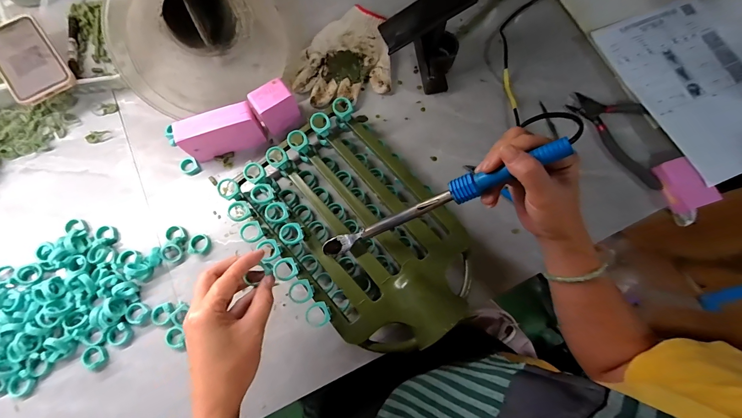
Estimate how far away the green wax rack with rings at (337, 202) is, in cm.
42.7
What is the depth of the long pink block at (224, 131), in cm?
46.5
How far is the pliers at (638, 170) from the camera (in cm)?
49.8
